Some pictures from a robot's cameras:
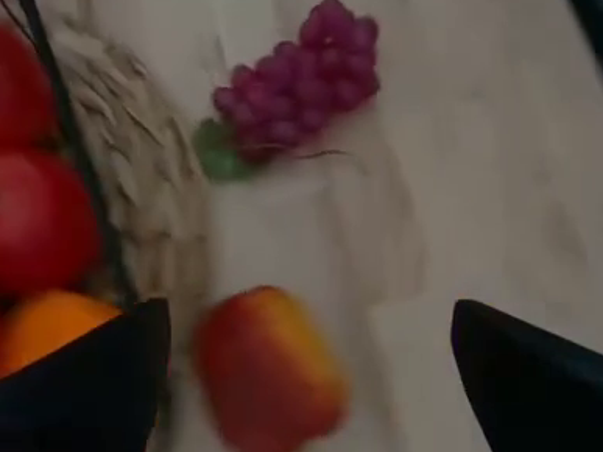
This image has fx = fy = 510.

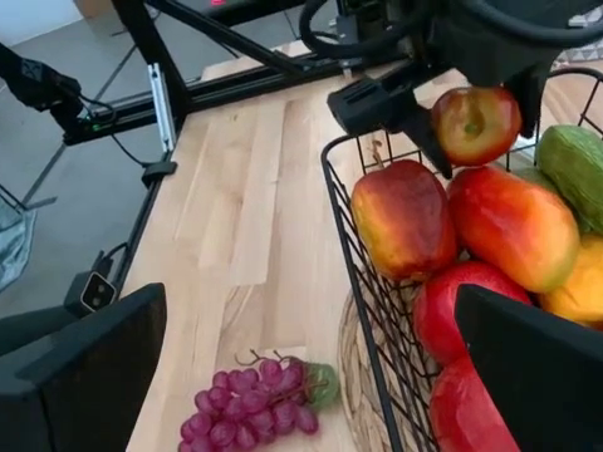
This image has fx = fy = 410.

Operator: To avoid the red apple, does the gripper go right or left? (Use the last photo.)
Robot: left
